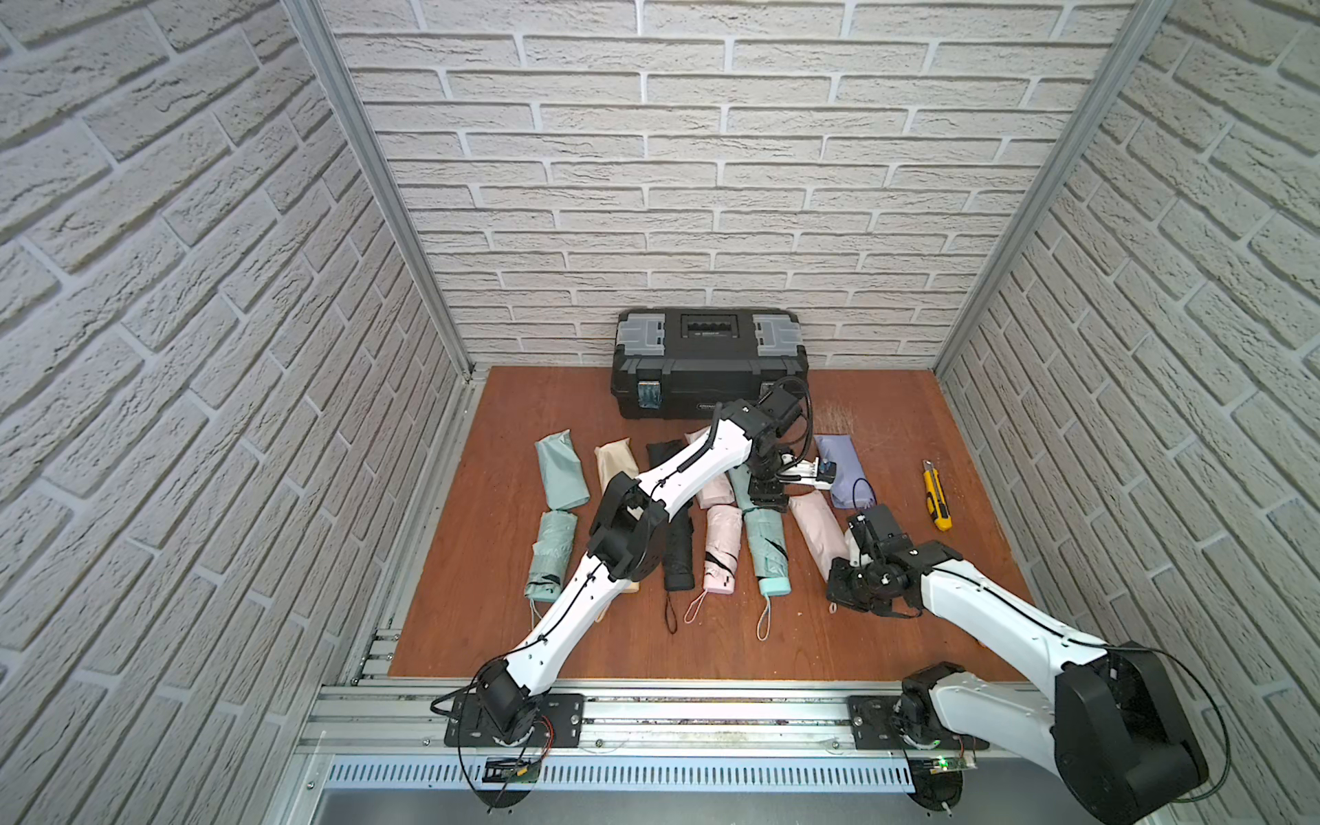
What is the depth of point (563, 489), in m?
1.004
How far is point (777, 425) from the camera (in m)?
0.789
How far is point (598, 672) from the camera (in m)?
0.804
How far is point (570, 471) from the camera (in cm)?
102.2
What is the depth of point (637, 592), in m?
0.876
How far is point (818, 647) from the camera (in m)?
0.831
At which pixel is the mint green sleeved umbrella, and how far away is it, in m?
(766, 548), 0.903 m
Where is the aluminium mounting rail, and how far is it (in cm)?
(618, 722), 76.7 cm
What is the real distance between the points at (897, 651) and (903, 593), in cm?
26.2
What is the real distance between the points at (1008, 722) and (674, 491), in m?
0.440
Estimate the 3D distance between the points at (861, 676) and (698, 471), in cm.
45.6
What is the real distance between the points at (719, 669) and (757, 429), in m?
0.403
